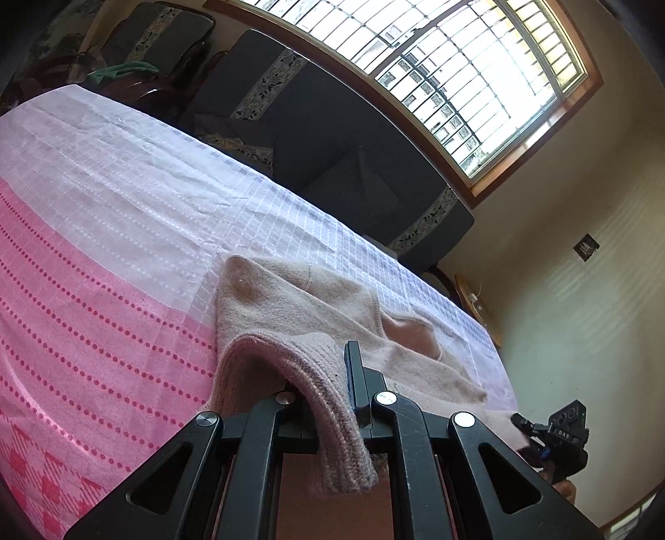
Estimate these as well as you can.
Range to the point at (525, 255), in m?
approximately 1.642 metres
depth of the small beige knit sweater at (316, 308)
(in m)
approximately 0.222 metres
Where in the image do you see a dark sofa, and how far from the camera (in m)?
(333, 146), 1.012 metres
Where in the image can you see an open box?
no open box visible
